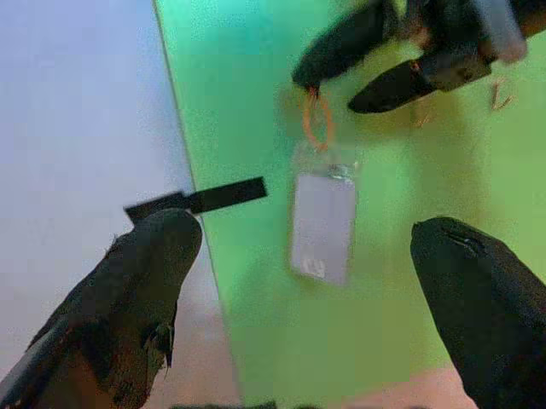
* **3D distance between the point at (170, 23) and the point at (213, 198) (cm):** 12.2
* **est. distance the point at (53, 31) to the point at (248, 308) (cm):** 24.1
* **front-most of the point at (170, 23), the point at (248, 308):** point at (170, 23)
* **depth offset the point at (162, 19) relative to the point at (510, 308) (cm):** 15.7
